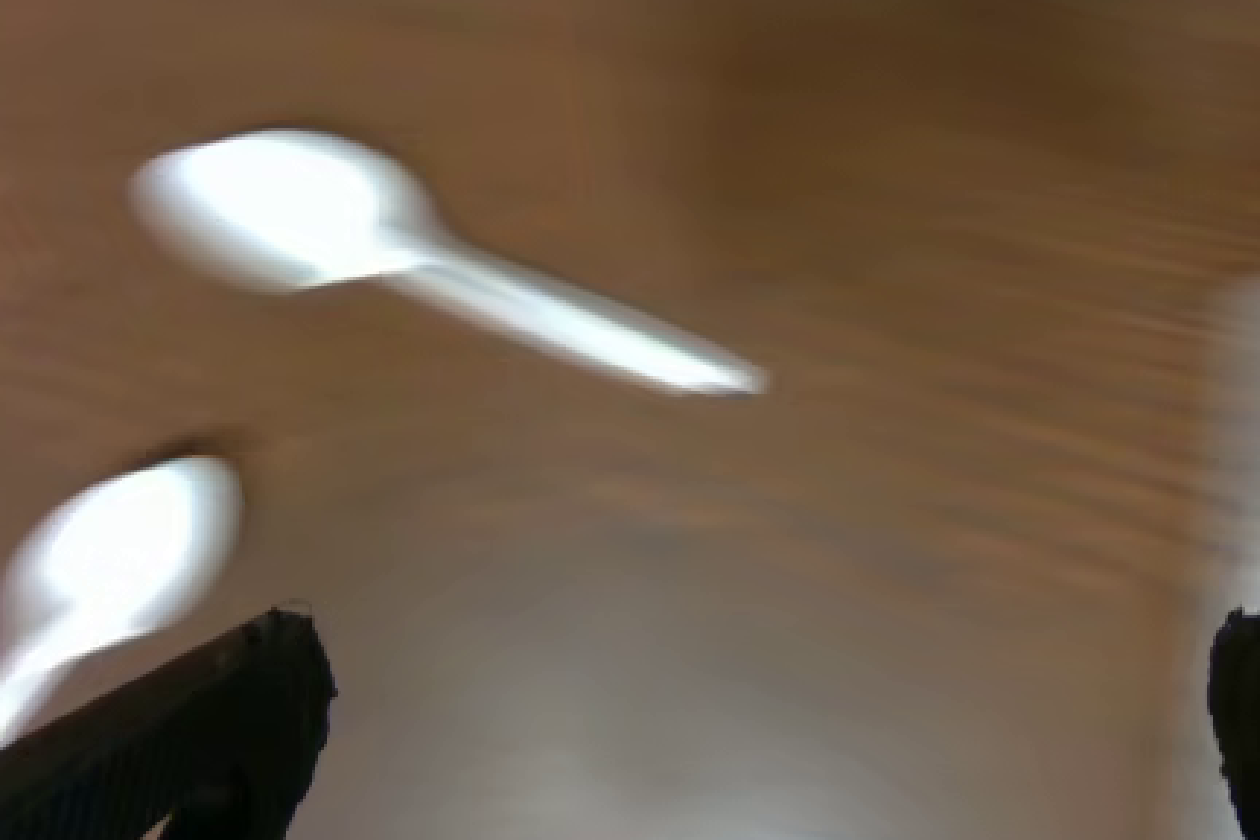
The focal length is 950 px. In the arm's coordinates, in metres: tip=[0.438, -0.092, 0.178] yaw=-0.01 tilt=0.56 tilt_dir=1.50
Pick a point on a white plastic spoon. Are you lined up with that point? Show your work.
White plastic spoon: pixel (281, 208)
Where the gripper would land: (730, 507)
Gap right in the image: about -0.133 m
Gap up in the image: about 0.086 m
Image right, in the arm's axes = (cos(yaw), sin(yaw)) = (cos(-0.01), sin(-0.01)) = (1.000, -0.010)
Image up, in the arm's axes = (-sin(yaw), cos(yaw)) = (0.010, 1.000)
Move = gap right * image right + gap up * image up = -0.133 * (1.000, -0.010) + 0.086 * (0.010, 1.000) = (-0.132, 0.087) m
Goal = tip + move = (0.438, -0.092) + (-0.132, 0.087) = (0.306, -0.005) m
Length of the move = sqrt((-0.132)^2 + 0.087^2) = 0.158 m
Lined up (within 0.02 m)? 0.158 >= 0.02, so no
